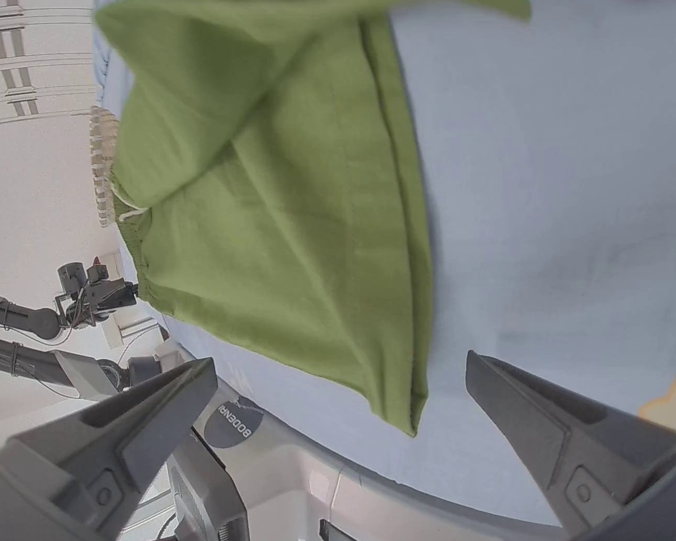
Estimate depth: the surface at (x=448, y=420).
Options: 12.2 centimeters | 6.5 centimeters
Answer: 12.2 centimeters
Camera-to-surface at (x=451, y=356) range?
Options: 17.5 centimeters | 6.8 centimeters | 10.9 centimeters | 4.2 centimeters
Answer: 10.9 centimeters
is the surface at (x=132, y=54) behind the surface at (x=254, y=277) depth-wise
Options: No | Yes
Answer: No
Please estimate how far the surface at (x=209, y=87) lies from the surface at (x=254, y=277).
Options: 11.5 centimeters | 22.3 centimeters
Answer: 11.5 centimeters
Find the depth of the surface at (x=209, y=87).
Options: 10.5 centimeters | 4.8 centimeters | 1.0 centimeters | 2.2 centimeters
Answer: 10.5 centimeters
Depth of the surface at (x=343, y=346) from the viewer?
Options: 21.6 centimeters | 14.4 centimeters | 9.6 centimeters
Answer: 14.4 centimeters
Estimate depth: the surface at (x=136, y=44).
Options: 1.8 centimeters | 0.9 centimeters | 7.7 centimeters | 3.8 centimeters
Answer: 7.7 centimeters
